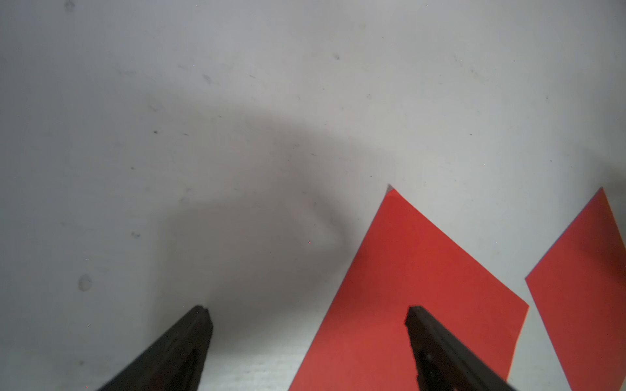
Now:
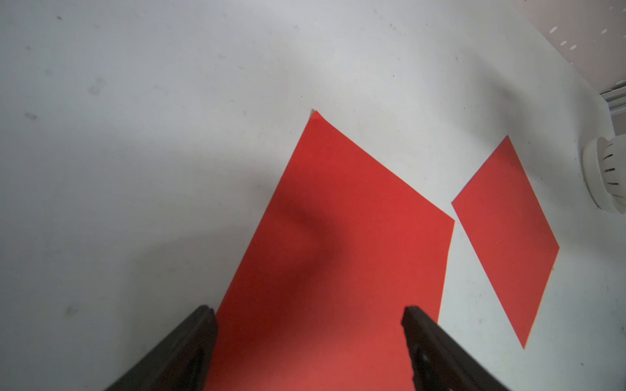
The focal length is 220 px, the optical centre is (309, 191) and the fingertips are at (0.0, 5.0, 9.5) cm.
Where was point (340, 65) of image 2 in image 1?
[415, 133]
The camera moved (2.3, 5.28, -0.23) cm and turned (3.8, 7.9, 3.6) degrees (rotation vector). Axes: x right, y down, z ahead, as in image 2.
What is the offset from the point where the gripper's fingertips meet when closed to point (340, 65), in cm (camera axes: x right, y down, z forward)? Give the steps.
Same point in image 1: (415, 133)
Lens distortion: small
With the camera's turn undone = (415, 133) rotated by (-3.8, -7.9, -3.6) degrees = (375, 146)
Parallax in y = 146 - 65 = 81 px
Pixels from centre = 146 - 191 = -45 px
Depth = (focal length · move down - pixels from centre · move ahead) / parallax = (220 · 5.28 - (-45) · (-0.23)) / 81 = (1161.6 - 10.35) / 81 = 1151.25 / 81 = 14.2 cm
Right of the camera ≈ 2.0 cm
Down from the camera ≈ -7.6 cm
Offset = (right, down, depth) - fingertips = (2.0, -7.6, 14.2) - (0.0, 5.0, 9.5) = (2.0, -12.6, 4.7) cm
Would closing now pinch that exact spot? no
